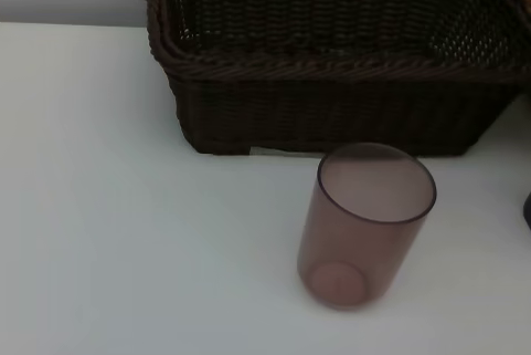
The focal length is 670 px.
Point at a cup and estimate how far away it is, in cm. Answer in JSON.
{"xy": [365, 227], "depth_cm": 37.7}
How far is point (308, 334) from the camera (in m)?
0.43
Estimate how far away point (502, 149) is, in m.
0.56
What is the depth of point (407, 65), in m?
0.46
